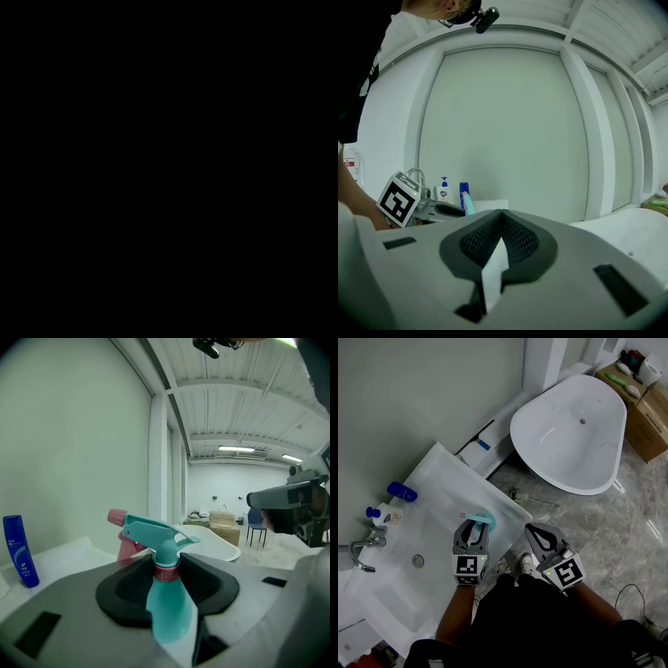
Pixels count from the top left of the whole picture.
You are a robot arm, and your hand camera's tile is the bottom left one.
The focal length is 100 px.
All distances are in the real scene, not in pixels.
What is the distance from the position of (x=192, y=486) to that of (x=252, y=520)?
2512 millimetres

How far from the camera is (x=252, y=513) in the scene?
1.85 metres

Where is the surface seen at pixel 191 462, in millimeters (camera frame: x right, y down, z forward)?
(1055, -1630, 3704)

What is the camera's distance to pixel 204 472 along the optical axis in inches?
146.69

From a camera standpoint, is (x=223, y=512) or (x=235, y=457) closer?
(x=223, y=512)

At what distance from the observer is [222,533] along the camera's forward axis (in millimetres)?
1546

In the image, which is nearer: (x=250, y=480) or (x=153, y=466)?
(x=153, y=466)

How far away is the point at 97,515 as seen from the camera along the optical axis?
0.50 meters

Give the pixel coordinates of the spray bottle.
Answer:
(166, 595)

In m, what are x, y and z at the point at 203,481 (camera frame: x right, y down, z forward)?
(1.556, -0.878, 3.760)

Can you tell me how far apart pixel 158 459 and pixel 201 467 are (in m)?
3.27

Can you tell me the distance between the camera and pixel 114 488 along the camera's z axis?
632 mm

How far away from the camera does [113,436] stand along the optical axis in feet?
1.89

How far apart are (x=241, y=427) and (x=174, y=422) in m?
1.81

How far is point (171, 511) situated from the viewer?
77.45 inches

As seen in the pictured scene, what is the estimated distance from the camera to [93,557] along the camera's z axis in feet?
0.88

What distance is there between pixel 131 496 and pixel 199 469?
12.017 ft

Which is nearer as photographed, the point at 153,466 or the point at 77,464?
the point at 77,464
